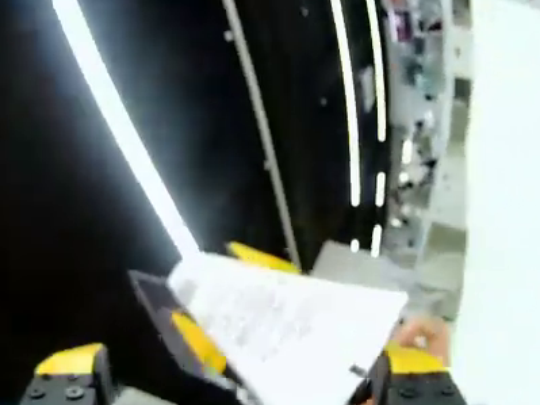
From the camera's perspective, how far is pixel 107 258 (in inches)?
79.93

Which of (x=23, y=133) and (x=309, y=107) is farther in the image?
(x=309, y=107)

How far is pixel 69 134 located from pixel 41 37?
75.0cm

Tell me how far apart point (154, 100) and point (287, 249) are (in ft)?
9.541

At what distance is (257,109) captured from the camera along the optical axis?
9.769ft

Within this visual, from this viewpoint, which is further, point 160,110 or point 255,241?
point 255,241

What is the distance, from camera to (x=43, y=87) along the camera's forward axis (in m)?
1.326

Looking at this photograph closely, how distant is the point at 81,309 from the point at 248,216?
2.171 meters

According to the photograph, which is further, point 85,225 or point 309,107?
point 309,107

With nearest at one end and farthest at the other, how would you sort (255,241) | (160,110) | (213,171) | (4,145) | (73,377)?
1. (73,377)
2. (4,145)
3. (160,110)
4. (213,171)
5. (255,241)

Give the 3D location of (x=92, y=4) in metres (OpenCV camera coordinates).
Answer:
(-1.231, -1.496, 1.431)

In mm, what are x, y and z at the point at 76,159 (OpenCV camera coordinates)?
(-1337, -333, 1668)

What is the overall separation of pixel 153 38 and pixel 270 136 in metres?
1.690

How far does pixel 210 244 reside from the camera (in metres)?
3.063

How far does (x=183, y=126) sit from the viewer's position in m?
2.449

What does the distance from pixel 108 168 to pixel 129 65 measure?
828 millimetres

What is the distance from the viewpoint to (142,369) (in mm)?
2407

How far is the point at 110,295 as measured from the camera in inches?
81.76

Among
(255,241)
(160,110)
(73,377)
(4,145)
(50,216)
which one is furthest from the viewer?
(255,241)

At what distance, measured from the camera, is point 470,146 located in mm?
810

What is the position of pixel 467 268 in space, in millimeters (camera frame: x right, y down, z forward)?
(472, 143, 551)

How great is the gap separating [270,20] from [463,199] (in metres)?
2.887

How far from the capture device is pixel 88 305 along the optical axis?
190.2cm
